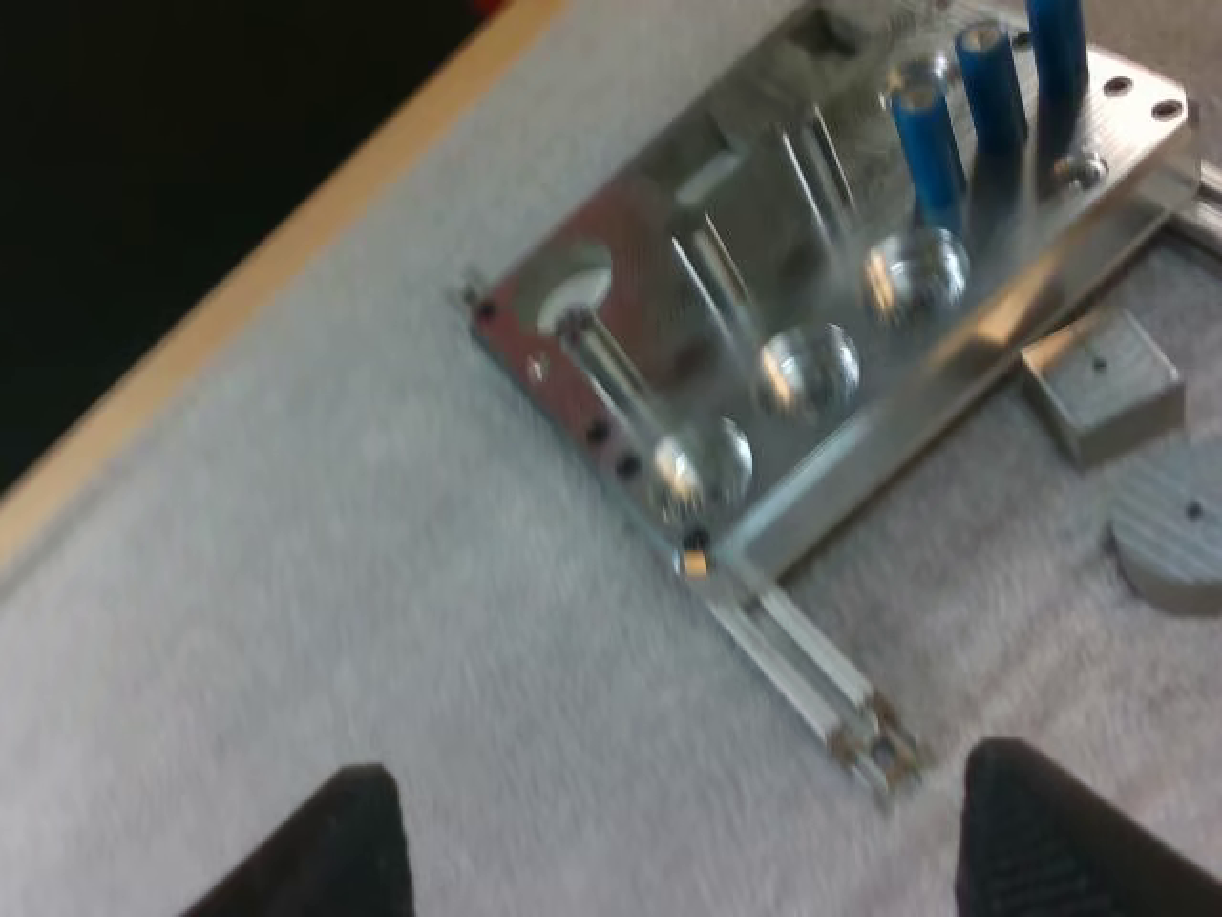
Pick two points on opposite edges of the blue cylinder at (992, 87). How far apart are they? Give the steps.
True span ≈ 1.8 cm
Endpoints: (966, 94), (1018, 82)
Span in the image = √((1018 - 966)² + (94 - 82)²) = 53 px
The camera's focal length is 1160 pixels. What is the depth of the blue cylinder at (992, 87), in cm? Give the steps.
Distance = focal length × true span / span in the image = 1160 × 1.8 / 53 = 39.4 cm
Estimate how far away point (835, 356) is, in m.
0.42
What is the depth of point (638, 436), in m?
0.44
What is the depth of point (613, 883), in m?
0.42
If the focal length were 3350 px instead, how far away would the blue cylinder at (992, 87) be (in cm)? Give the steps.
Distance = focal length × true span / span in the image = 3350 × 1.8 / 53 = 113.8 cm
